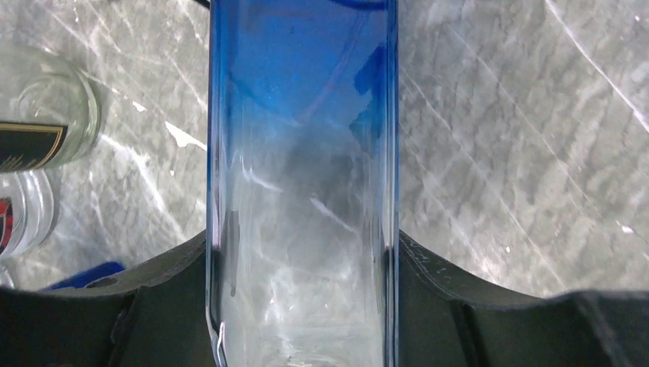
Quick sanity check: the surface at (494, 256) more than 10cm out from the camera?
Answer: yes
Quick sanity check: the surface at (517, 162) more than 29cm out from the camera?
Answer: no
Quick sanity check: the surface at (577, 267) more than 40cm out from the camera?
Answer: no
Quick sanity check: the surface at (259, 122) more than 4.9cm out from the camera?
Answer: yes
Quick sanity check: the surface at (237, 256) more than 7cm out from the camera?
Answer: yes
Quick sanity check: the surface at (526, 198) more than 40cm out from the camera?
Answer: no
